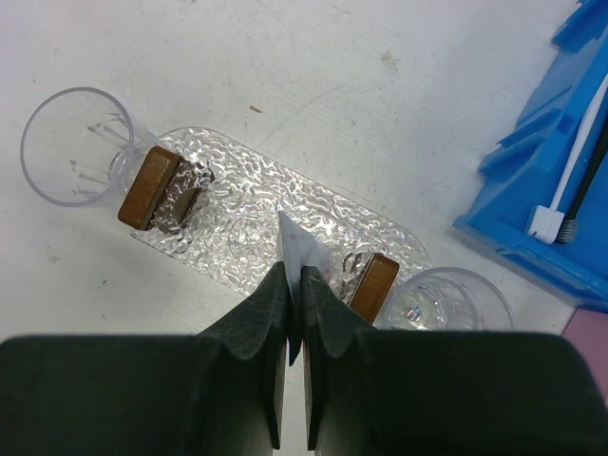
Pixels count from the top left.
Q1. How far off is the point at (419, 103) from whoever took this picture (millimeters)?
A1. Maybe 334 mm.

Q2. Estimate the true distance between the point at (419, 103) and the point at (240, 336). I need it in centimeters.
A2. Straight line: 31.2 cm.

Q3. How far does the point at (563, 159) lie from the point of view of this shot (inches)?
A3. Looks like 12.5 in.

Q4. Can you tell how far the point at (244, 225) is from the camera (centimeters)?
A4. Around 33.2 cm.

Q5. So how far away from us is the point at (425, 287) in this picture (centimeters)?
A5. Depth: 32.0 cm.

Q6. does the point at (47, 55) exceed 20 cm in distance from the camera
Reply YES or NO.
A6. YES

